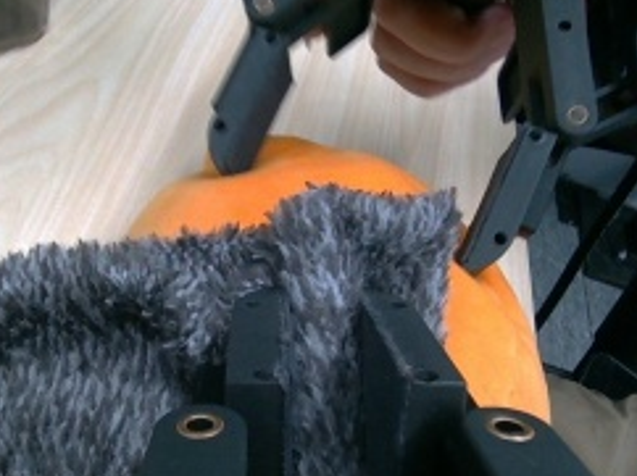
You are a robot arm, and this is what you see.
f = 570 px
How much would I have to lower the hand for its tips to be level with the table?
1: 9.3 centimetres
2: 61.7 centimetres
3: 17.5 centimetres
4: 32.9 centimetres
1: 9.3 centimetres
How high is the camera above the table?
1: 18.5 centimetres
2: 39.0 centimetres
1: 18.5 centimetres
